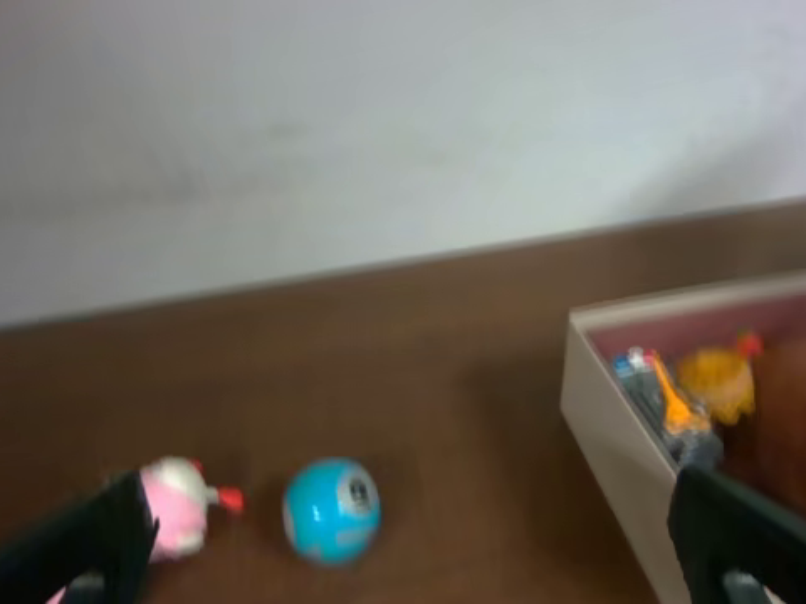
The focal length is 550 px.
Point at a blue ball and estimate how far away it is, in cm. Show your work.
Pixel: (331, 497)
Opposite edges: (321, 460), (341, 562)
Size in the image = √((341 - 321)² + (562 - 460)²) = 104 px
Actual size ≈ 6.0 cm
Distance from the camera = focal length · actual size / size in the image = 550 · 6.0 / 104 = 31.7 cm
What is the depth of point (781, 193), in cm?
68.3
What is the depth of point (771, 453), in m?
0.335
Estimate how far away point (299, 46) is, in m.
0.512
